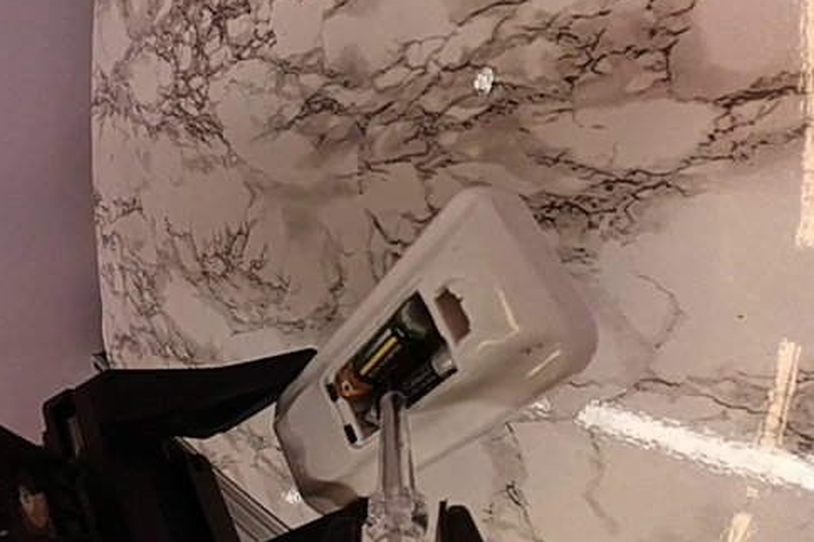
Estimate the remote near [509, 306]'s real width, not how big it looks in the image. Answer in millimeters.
46 mm
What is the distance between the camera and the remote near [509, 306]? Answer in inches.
4.6 in
